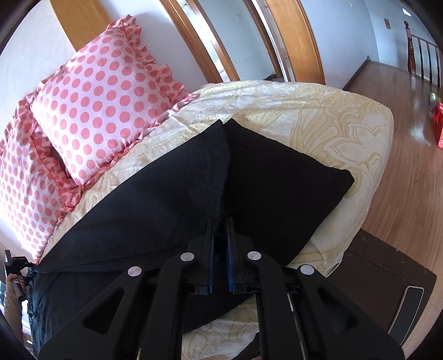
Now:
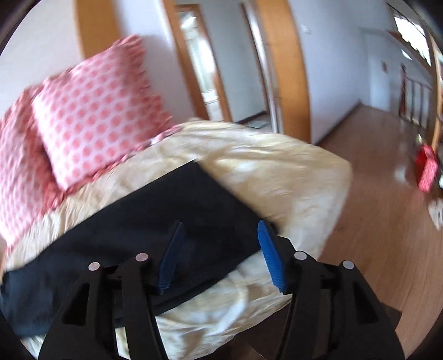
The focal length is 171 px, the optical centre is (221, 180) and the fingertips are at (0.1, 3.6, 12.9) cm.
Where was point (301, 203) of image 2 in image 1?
[363, 151]
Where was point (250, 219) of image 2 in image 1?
[316, 171]
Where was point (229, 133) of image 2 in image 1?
[256, 89]
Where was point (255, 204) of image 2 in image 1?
[315, 154]
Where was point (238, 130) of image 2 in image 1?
[264, 84]
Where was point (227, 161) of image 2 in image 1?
[263, 115]
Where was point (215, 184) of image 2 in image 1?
[259, 139]
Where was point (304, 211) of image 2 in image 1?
[369, 158]
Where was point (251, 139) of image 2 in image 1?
[282, 91]
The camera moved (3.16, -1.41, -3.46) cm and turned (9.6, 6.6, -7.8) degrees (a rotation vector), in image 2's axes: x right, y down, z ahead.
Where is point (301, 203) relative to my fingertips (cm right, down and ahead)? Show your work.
Match in image 1: (363, 151)
Lens distortion: too large to triangulate
Depth: about 16.4 cm
Right of the camera: about 8.3 cm
Down from the camera: about 2.5 cm
Offset = (right, down, depth) - fingertips = (8.3, 2.5, 16.4) - (0.1, 3.6, 12.9) = (8.2, -1.1, 3.5) cm
Is that point where the fingertips would close? no
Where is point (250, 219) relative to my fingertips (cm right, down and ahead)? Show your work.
Match in image 1: (316, 171)
Lens distortion: too large to triangulate
Depth: about 16.3 cm
Right of the camera: about 2.9 cm
Down from the camera: about 3.8 cm
Offset = (right, down, depth) - fingertips = (2.9, 3.8, 16.3) - (0.1, 3.6, 12.9) = (2.8, 0.2, 3.4) cm
Is that point where the fingertips would close? no
